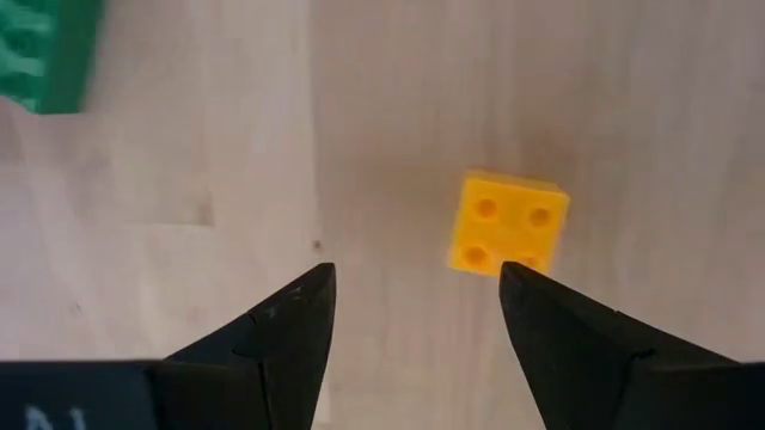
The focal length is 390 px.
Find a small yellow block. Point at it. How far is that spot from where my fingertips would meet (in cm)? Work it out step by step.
Where the fingertips would meet: at (421, 286), depth ≈ 11.0 cm
Small yellow block: at (507, 223), depth ≈ 11.9 cm
Forward = object depth − fingertip depth = 11.9 − 11.0 = 0.9 cm
Right of the fingertips ≈ 2.7 cm
Down from the fingertips ≈ -1.7 cm
Straight-line distance = √(forward² + right² + down²) = √(0.9² + 2.7² + (-1.7)²) = 3.3 cm
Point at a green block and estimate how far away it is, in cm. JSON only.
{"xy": [46, 51], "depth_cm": 13.6}
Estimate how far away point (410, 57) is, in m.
0.132
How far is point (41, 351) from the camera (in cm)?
20.4
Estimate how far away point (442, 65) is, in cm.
13.1
